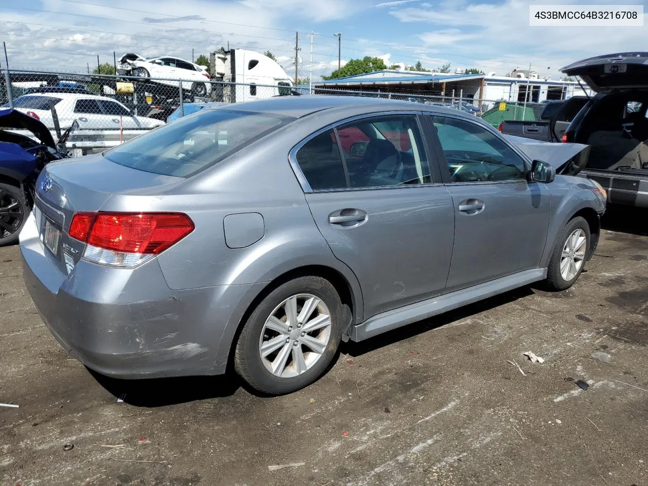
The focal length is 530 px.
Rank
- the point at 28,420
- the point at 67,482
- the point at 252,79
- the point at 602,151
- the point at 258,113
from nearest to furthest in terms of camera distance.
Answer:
the point at 67,482 < the point at 28,420 < the point at 258,113 < the point at 602,151 < the point at 252,79

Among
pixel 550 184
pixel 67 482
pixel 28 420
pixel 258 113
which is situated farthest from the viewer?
pixel 550 184

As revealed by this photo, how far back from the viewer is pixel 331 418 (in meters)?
2.92

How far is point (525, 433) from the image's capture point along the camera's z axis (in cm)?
283

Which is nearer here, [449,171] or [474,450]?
[474,450]

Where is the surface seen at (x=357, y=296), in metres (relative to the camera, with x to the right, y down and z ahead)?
(0.20, 0.33, 3.21)

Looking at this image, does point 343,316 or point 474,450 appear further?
point 343,316

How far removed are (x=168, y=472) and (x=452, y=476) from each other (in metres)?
1.33

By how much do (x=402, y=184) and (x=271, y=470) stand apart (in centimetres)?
188

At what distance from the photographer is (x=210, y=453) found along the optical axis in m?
2.59

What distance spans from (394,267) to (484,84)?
35.0m

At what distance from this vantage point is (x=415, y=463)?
256 centimetres

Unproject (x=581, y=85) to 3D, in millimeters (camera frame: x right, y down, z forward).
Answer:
(3811, -2322, 7832)

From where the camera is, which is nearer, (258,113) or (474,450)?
(474,450)

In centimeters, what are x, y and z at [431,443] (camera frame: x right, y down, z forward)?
(55, 103, 273)

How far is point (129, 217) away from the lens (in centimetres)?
245

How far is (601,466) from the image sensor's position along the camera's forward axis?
259 centimetres

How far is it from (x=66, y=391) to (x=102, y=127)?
9756mm

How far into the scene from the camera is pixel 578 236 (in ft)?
16.1

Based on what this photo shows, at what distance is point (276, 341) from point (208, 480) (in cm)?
80

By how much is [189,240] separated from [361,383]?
1.47 m

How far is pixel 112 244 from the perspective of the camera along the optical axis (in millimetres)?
2445

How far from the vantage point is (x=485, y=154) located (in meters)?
4.04
